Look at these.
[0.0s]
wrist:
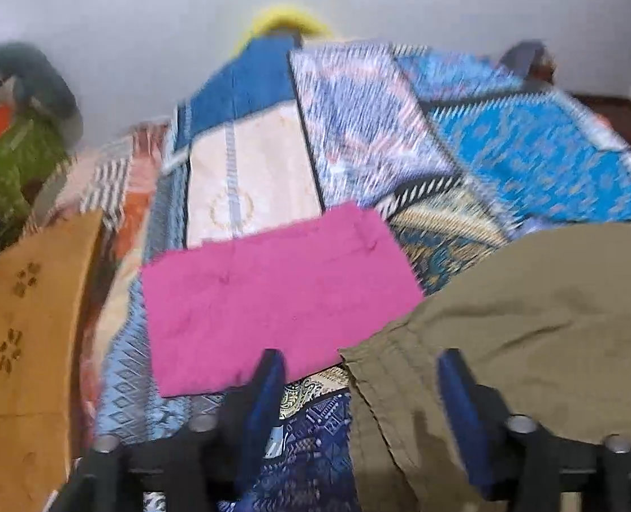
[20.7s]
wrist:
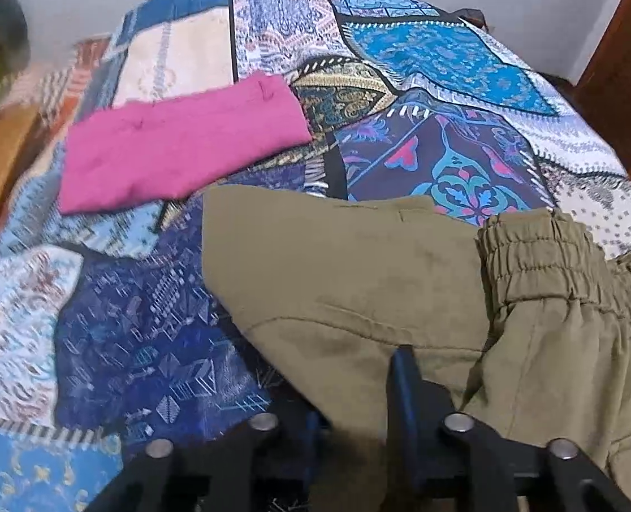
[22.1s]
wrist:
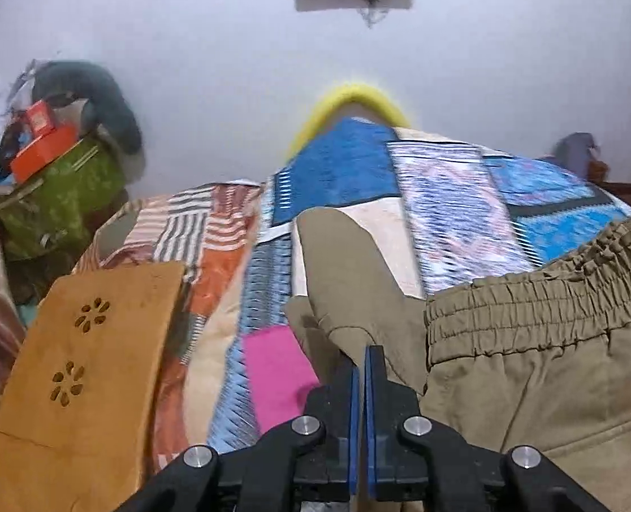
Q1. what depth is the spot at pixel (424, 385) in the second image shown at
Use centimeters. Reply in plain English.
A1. Close to 9 cm.

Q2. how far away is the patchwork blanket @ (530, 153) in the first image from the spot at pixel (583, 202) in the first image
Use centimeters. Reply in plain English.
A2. Around 9 cm.

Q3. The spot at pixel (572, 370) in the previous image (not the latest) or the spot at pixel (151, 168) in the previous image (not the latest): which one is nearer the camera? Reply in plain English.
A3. The spot at pixel (572, 370) in the previous image (not the latest) is closest.

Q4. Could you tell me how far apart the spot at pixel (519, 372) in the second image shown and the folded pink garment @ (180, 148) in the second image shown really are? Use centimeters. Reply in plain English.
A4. Close to 33 cm.

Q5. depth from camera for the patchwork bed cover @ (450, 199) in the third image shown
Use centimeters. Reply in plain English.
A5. Approximately 49 cm.

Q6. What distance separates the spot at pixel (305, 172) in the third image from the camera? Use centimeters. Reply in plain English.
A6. 59 cm.

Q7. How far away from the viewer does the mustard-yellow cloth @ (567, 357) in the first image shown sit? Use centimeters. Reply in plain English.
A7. 16 cm, roughly.

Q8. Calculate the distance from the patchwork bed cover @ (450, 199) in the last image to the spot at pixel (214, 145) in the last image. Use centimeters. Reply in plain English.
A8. That's roughly 110 cm.

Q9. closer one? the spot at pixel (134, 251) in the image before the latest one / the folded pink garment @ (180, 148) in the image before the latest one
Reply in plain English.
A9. Pretty sure it's the spot at pixel (134, 251) in the image before the latest one.

